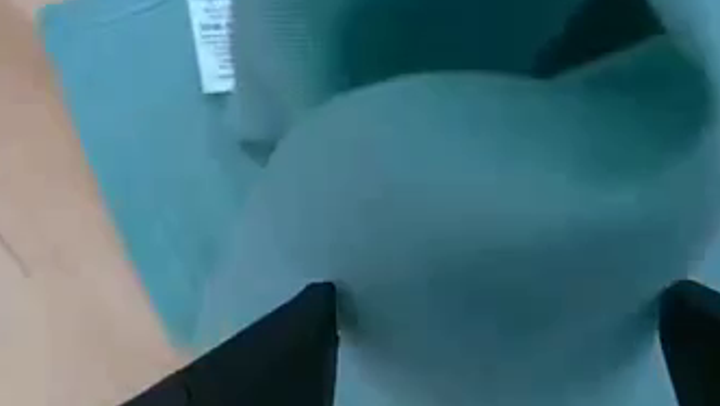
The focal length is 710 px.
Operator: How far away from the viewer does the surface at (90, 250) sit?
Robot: 25 cm.
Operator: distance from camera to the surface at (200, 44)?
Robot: 25 cm.
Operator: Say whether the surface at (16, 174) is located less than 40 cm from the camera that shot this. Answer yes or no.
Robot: Yes.
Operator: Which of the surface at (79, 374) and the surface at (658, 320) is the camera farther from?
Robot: The surface at (79, 374).
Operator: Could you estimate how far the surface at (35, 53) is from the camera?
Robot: 26 cm.
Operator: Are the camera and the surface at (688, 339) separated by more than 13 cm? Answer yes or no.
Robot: No.
